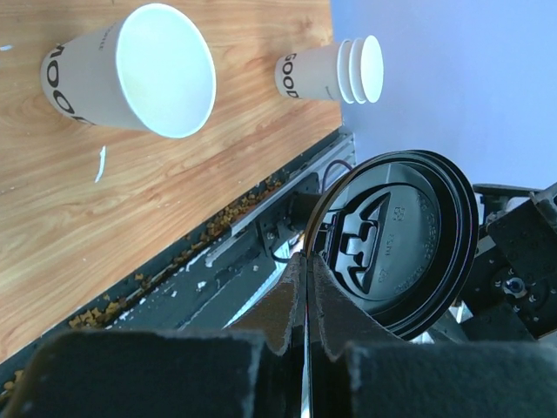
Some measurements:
- Estimate the camera's range to the point at 431,37. Tell me briefly.
- The camera is 69.4 cm from the point at 431,37.
- distance the point at 261,26 and the point at 450,192
Tell me briefly.
- It's about 45.9 cm.
- Camera distance of the point at 485,260? Tell me briefly.
- Estimated at 26.7 cm.
- Could you estimate how far the point at 261,26 is from the camera? Tell me briefly.
- Around 53.4 cm.
- For the log: distance between the point at 485,260 and the point at 322,131? Tell me briefly.
- 50.1 cm or so.
